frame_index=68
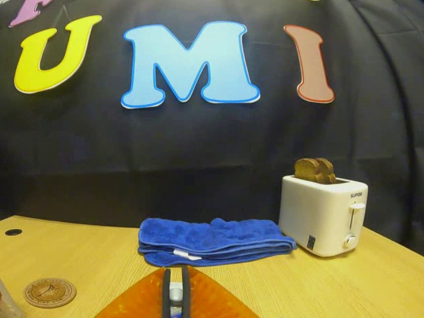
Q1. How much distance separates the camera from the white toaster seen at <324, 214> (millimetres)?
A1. About 389 millimeters.

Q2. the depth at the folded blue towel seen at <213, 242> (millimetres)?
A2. It's about 443 millimeters away.

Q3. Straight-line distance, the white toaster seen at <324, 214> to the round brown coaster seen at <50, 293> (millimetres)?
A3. I'd say 517 millimeters.

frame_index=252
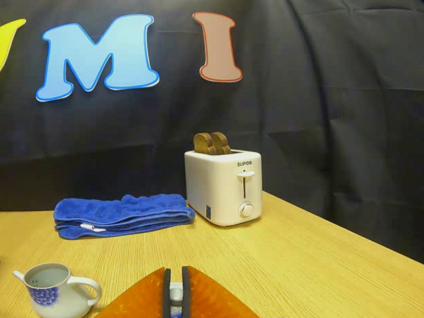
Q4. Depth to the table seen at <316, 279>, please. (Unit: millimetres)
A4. The table seen at <316, 279> sits about 238 millimeters away.

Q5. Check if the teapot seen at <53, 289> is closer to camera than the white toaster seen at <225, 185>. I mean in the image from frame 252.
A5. Yes

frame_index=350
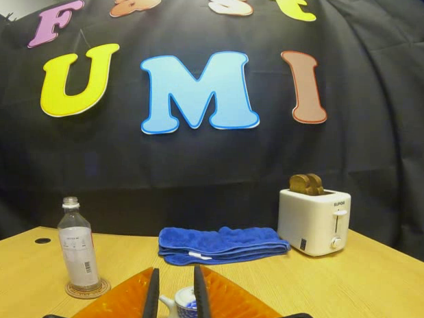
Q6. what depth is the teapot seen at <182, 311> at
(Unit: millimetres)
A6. 200 millimeters from the camera.

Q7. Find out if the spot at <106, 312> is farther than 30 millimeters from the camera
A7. Yes

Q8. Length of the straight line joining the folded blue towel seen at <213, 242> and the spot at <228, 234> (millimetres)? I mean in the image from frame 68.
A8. approx 55 millimeters

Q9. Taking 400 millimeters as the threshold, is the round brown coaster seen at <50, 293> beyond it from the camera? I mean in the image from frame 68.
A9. No

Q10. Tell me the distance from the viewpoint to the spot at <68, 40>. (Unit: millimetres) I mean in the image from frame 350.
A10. Looks like 668 millimeters.

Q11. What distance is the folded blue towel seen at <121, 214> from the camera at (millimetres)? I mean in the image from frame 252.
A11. 469 millimeters.

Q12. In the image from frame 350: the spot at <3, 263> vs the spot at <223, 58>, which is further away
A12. It would be the spot at <223, 58>.

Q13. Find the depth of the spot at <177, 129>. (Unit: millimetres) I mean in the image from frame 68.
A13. I'd say 586 millimeters.

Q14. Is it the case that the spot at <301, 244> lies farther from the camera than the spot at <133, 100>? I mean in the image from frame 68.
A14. No

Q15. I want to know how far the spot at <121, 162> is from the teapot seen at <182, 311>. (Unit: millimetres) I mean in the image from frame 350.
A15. Best guess: 581 millimeters.

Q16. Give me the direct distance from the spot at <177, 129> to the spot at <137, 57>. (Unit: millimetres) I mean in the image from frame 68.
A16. My estimate is 285 millimeters.

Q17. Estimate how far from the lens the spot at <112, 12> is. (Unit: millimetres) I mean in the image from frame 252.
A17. Roughly 548 millimeters.

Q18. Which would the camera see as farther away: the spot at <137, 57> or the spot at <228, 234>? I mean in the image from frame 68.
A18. I'd go with the spot at <137, 57>.

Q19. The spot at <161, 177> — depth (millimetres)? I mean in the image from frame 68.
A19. Somewhere near 588 millimeters.

